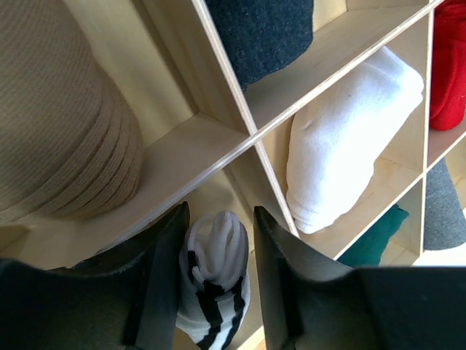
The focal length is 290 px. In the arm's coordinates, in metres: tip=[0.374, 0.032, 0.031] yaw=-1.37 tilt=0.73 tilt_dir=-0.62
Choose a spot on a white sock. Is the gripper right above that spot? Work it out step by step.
White sock: at (215, 292)
Where the gripper would land: (220, 210)
Error right in the picture ≈ -0.023 m
Error up in the picture ≈ -0.014 m
Picture right, in the arm's axes = (cos(yaw), sin(yaw)) = (cos(-1.37), sin(-1.37)) = (0.199, -0.980)
Picture up, in the arm's axes = (-sin(yaw), cos(yaw)) = (0.980, 0.199)
Move = error right * picture right + error up * picture up = -0.023 * (0.199, -0.980) + (-0.014) * (0.980, 0.199) = (-0.018, 0.020) m
New position = tip + move = (0.374, 0.032) + (-0.018, 0.020) = (0.356, 0.052) m
Distance to move = sqrt((-0.018)^2 + 0.020^2) = 0.027 m
Lined up (within 0.02 m)? 0.027 >= 0.02, so no
